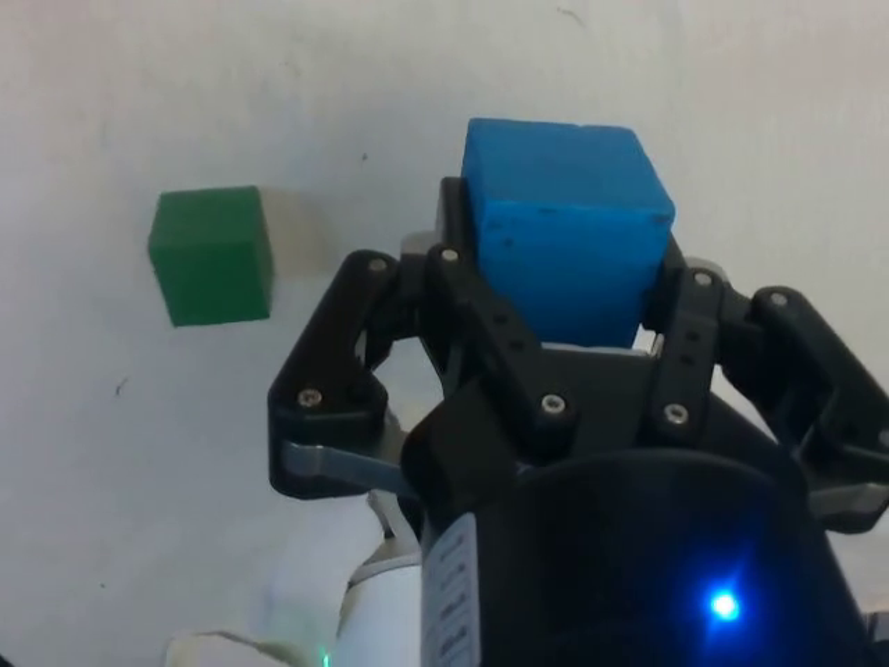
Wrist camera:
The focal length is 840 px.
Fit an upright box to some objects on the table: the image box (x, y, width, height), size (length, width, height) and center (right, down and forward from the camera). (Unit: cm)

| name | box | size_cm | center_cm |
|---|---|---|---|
| green cube | [149, 186, 125, 141] | [5.2, 4.9, 5.0] | [-11.4, -4.2, 43.1] |

